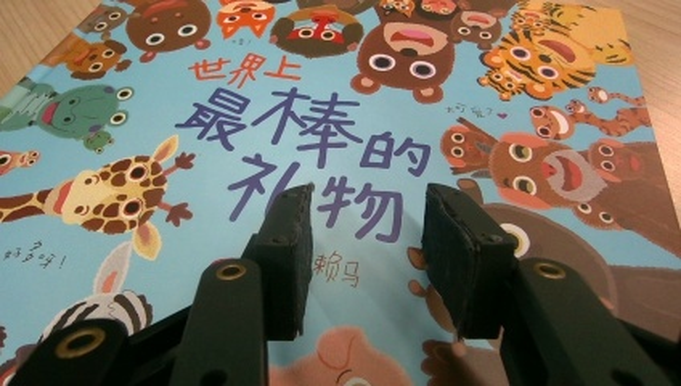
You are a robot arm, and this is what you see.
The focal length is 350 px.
Which is the closer of the two, the animal-cover book @ 338,103 or the spot at 513,301?
Answer:
The spot at 513,301
what is distance of the spot at 34,42 to the camera
Use cm.
Answer:
20.5 cm
How far away from the viewer does the spot at 511,116 sit? Use cm.
Answer:
13.8 cm
